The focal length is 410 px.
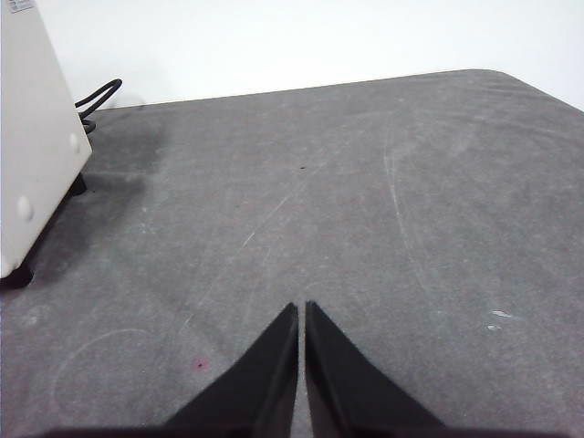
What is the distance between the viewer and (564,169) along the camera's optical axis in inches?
16.43

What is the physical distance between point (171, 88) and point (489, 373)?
2.013 ft

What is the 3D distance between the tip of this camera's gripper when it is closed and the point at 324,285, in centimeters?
17.9

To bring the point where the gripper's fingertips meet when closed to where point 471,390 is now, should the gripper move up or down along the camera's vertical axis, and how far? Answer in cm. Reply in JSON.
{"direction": "down", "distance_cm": 6.4}

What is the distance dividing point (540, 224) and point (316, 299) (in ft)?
0.667

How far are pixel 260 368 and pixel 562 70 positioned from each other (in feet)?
2.771

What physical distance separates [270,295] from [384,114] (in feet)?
1.220

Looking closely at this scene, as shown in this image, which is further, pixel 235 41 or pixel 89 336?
pixel 235 41

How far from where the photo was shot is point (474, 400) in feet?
0.725

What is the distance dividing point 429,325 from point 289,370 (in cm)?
19.2

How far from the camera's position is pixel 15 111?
312 mm

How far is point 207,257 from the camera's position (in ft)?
1.100

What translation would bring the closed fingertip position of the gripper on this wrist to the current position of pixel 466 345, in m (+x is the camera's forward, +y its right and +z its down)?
(0.127, 0.100, 0.048)

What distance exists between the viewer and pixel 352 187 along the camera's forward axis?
16.30 inches

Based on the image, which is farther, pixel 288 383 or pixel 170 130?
pixel 170 130

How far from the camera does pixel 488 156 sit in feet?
1.478

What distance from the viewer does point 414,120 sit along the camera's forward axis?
546 millimetres

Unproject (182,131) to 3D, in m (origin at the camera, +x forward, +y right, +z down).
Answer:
(0.569, -0.162, -0.119)

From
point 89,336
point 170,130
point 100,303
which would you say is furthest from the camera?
point 170,130

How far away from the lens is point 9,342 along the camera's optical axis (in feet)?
0.896

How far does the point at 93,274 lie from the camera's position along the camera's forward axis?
12.87 inches

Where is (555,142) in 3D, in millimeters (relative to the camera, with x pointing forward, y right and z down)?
(468, 289, -85)

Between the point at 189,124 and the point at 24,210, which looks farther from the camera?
the point at 189,124

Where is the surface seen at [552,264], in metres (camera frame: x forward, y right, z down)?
(0.304, 0.186, 0.034)

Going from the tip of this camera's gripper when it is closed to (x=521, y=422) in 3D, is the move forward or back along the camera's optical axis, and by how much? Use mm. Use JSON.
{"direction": "forward", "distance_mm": 86}

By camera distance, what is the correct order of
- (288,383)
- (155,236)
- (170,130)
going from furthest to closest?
1. (170,130)
2. (155,236)
3. (288,383)

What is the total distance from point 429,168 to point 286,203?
160 mm
